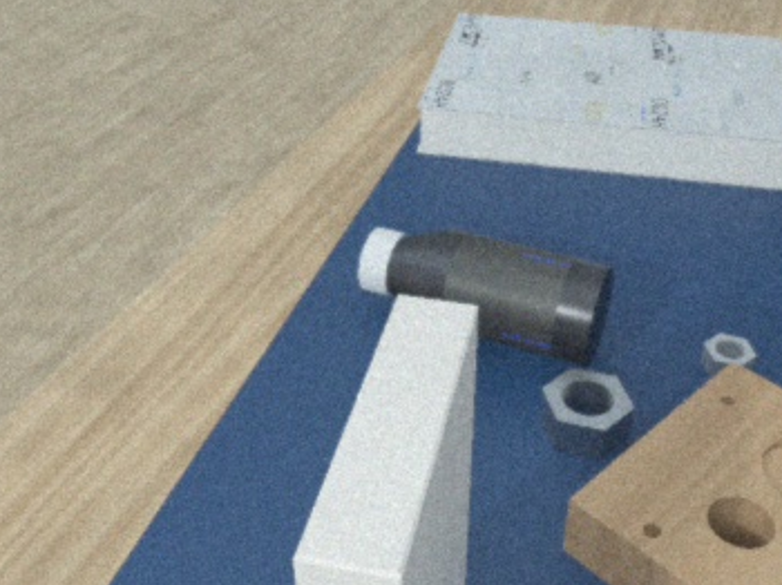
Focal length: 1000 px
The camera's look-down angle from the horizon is 37 degrees.
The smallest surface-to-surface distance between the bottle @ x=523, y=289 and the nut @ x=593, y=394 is 0.9 cm.
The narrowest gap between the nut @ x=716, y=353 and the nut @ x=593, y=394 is 5.0 cm.
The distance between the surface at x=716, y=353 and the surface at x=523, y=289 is 8.9 cm.
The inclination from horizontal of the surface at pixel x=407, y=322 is 0 degrees.
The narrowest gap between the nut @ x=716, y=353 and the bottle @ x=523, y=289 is 4.4 cm.
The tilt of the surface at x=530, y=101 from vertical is 90 degrees.
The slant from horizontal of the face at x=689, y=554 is 0 degrees.
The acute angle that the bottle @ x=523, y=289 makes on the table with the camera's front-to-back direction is 65 degrees.
